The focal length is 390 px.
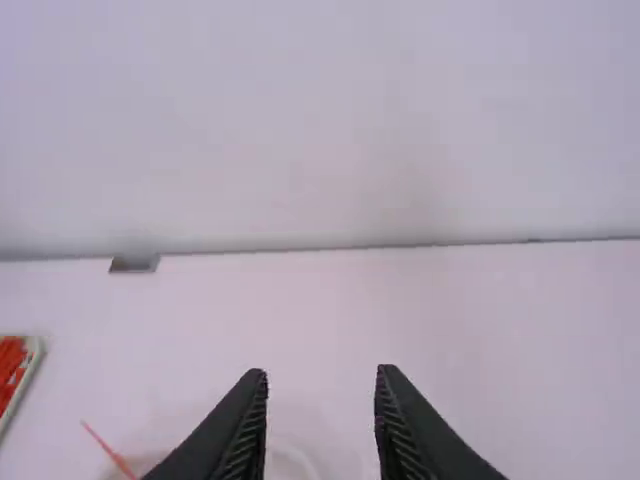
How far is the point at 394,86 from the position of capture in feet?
1.35

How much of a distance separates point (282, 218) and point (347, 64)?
0.713 feet

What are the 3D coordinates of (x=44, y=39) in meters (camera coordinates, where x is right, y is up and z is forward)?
(-0.264, 0.196, 0.370)

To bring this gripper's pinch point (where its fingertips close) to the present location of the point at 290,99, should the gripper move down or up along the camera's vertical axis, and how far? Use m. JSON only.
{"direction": "up", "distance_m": 0.190}

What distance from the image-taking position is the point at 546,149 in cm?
47.0

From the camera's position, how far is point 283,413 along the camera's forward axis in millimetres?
394

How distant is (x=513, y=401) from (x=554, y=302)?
0.16m

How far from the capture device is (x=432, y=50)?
389mm

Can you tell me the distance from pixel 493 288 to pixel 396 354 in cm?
16.5

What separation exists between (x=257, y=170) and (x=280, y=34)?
159mm

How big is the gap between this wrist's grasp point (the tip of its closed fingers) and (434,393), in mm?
353

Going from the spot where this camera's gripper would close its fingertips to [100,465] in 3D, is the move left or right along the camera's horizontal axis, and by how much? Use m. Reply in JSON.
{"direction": "left", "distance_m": 0.207}

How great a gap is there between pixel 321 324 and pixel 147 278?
0.803 ft

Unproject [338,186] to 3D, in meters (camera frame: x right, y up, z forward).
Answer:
(0.022, 0.074, 0.500)

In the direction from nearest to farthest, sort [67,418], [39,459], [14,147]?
[39,459] → [67,418] → [14,147]

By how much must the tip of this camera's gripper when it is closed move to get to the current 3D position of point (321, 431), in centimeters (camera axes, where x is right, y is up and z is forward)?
(0.0, -14.8, 28.6)

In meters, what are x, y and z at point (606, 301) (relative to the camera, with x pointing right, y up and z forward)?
(0.357, -0.071, 0.486)

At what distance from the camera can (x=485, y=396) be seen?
1.320 ft

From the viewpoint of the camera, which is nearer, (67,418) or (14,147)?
(67,418)

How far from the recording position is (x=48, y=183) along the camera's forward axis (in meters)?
0.48

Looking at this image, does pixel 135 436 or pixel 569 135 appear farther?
pixel 569 135

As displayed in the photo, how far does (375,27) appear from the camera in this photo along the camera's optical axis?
0.37m

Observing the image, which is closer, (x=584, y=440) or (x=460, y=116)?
(x=584, y=440)

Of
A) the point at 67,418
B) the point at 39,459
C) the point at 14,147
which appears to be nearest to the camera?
the point at 39,459

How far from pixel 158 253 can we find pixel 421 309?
1.235 feet

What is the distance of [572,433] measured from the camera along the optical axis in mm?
376

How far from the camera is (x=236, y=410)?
74 millimetres
